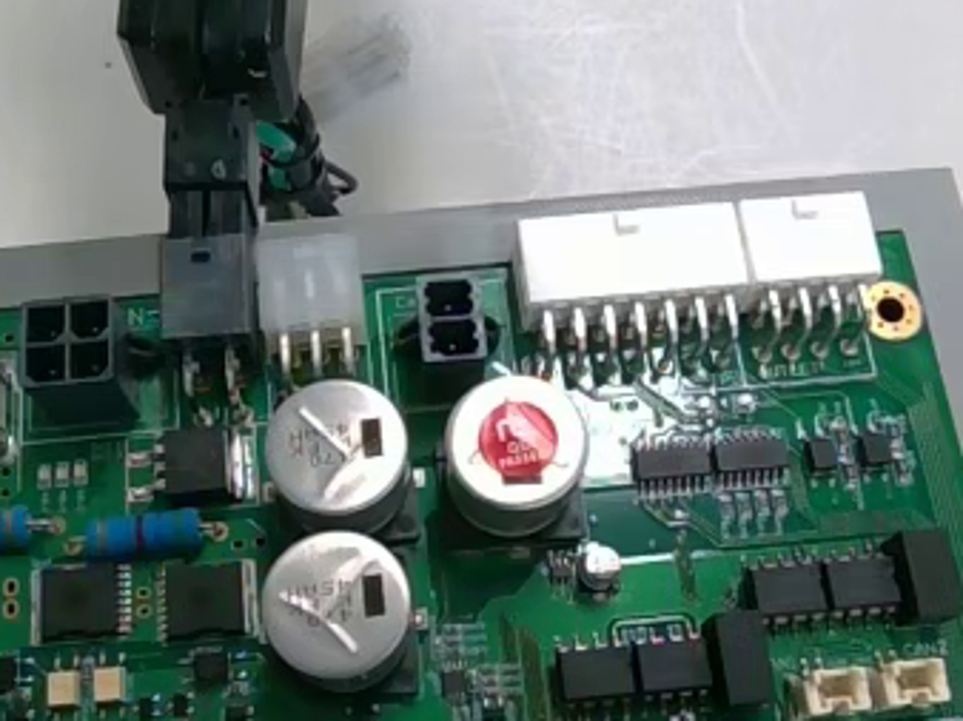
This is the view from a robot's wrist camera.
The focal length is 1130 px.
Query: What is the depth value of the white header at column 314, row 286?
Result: 15.2 cm
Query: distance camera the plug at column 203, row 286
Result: 14.8 cm
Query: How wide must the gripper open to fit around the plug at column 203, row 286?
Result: 1.2 cm
